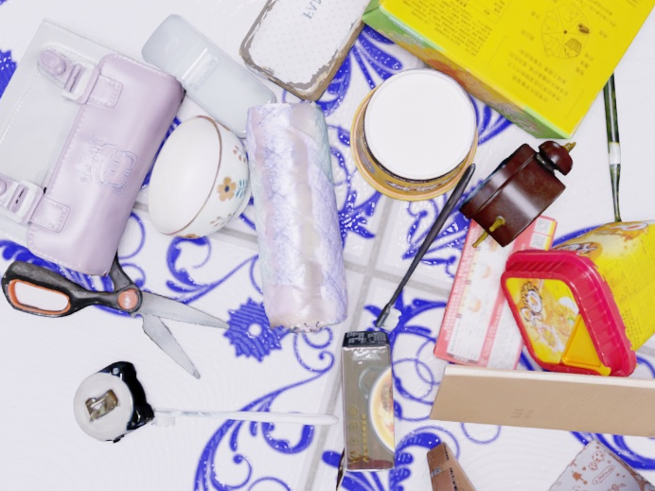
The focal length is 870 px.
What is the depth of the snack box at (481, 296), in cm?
80.0
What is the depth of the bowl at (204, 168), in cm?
79.7
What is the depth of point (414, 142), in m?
0.709
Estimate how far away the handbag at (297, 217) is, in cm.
76.3
